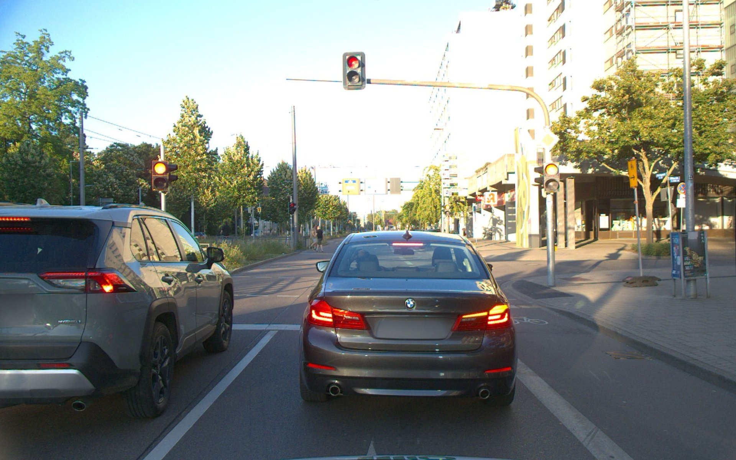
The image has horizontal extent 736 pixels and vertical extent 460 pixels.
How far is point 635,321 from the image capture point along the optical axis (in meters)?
9.45

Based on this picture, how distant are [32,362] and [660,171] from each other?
37.7 meters

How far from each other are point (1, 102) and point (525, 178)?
52697 mm

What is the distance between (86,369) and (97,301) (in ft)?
1.42

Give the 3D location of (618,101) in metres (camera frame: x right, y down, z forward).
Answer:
(12.34, -5.99, 31.25)

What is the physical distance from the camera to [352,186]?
75.2m

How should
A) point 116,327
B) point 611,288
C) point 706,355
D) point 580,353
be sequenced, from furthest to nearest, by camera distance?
point 611,288 > point 580,353 > point 706,355 > point 116,327

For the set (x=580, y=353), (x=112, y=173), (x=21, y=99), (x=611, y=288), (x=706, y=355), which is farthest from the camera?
(x=112, y=173)

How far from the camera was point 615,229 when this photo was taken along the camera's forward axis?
158ft

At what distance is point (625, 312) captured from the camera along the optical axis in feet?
34.1

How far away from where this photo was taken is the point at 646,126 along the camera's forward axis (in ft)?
99.6

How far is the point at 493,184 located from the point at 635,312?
43.7 meters

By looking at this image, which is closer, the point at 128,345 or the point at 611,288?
the point at 128,345

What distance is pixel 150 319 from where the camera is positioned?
454cm

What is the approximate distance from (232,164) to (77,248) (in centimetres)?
3073

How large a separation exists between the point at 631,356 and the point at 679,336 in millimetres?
931

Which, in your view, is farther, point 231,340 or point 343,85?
point 343,85

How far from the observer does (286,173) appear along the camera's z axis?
52118 millimetres

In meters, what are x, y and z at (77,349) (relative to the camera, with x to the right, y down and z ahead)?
(-1.98, 0.78, 4.13)

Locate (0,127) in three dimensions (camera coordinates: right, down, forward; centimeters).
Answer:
(-3651, -924, 6047)

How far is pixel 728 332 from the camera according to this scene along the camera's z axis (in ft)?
27.1

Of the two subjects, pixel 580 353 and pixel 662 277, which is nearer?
pixel 580 353

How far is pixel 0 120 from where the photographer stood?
61.0 metres
